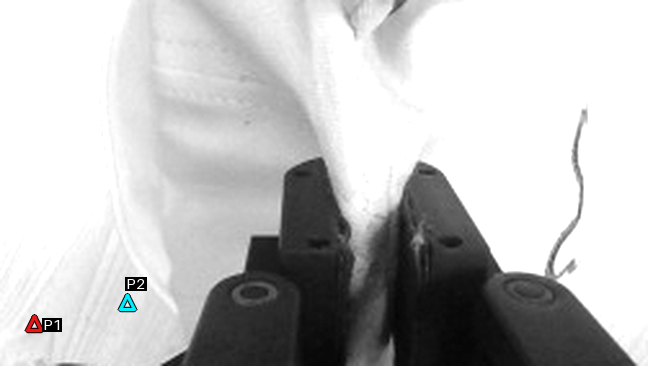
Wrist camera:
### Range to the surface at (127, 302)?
0.230 m

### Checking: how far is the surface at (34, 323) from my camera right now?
0.235 m

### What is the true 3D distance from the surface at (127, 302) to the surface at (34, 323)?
0.044 m

